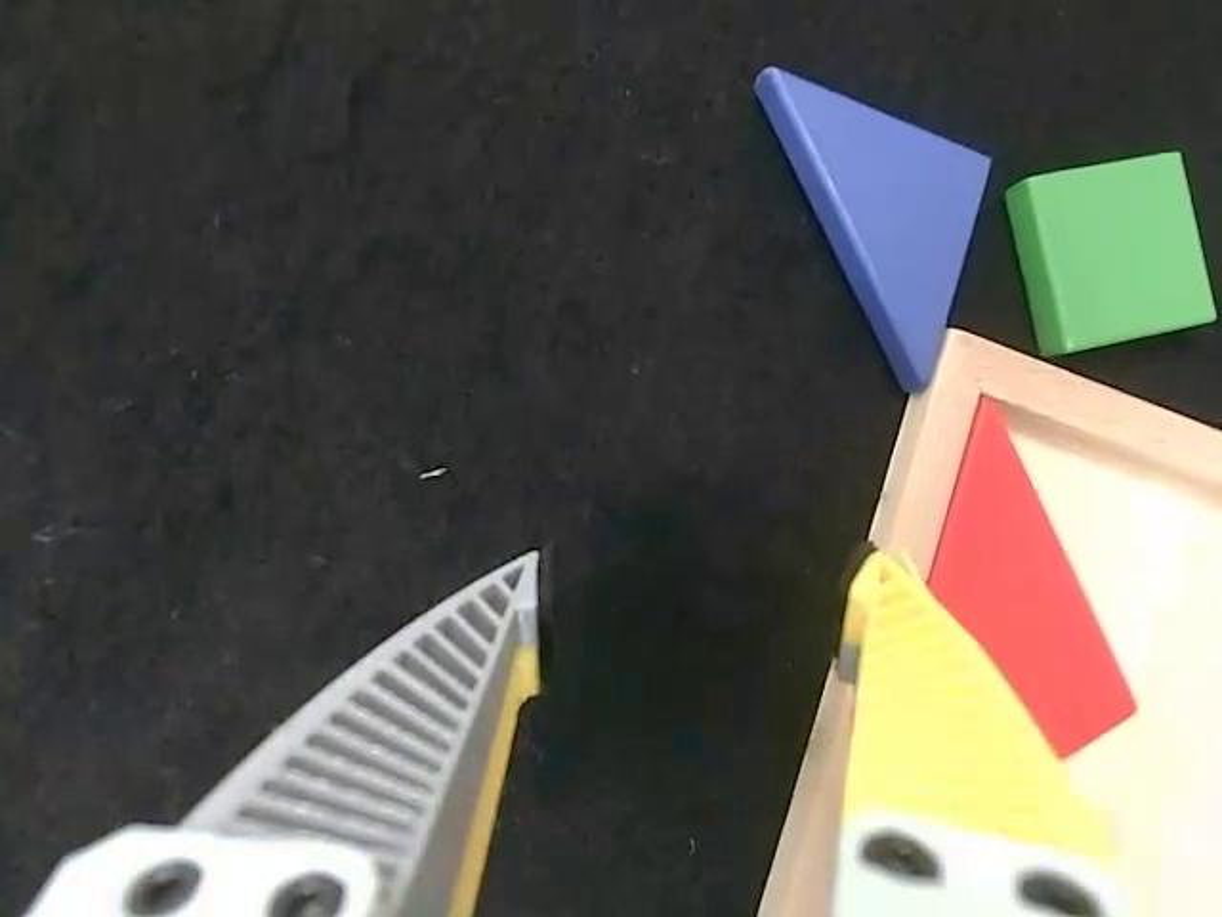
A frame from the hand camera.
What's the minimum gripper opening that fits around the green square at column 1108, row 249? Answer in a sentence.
In reality, the green square at column 1108, row 249 is 4 centimetres wide.
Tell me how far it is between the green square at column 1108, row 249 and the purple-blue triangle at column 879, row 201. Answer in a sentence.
From the green square at column 1108, row 249 to the purple-blue triangle at column 879, row 201 it is 5 centimetres.
